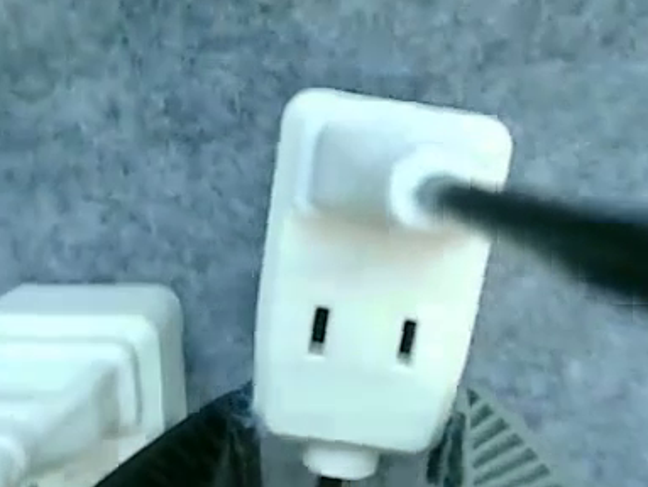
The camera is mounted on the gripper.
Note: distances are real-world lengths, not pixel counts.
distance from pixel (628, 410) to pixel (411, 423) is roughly 2 inches
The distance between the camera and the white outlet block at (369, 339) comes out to 4 inches.
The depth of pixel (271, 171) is 5 inches.
